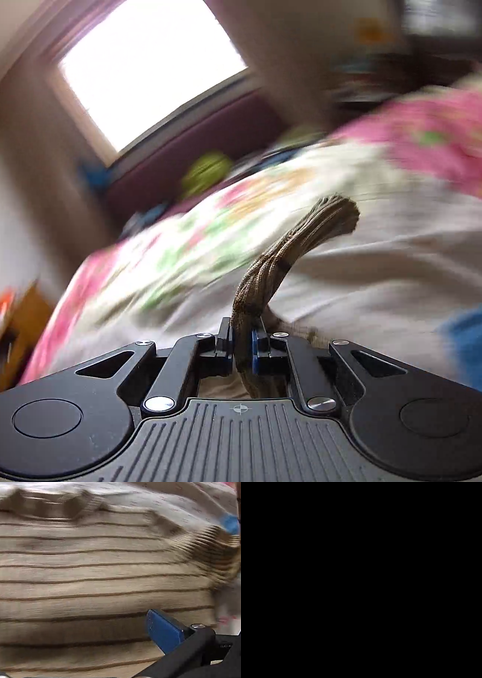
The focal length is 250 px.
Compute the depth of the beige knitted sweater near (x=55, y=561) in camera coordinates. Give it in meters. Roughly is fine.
0.30 metres
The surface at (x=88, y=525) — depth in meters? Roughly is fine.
0.36 metres
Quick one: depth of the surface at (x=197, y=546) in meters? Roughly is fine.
0.34 metres
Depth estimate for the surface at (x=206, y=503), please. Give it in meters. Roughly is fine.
0.49 metres
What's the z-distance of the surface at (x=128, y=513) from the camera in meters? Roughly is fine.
0.39 metres
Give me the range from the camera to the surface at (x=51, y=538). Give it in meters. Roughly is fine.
0.32 metres
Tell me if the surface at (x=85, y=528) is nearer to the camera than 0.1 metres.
No
